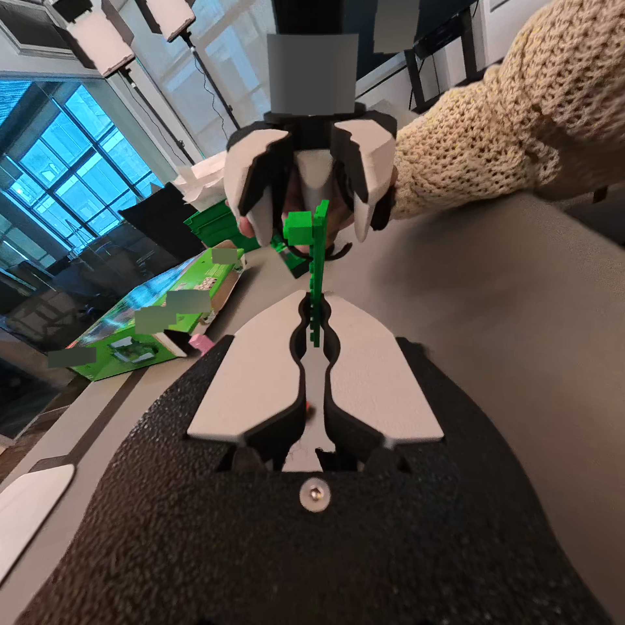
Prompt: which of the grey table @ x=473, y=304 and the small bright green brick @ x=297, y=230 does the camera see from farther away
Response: The grey table

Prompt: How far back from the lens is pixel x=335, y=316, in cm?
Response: Approx. 10.6cm

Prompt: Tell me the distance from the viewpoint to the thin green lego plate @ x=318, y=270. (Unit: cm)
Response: Approx. 11.1cm

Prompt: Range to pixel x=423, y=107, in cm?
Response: Approx. 225.2cm

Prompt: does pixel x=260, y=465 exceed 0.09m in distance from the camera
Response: No

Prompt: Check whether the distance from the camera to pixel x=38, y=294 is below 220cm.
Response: No

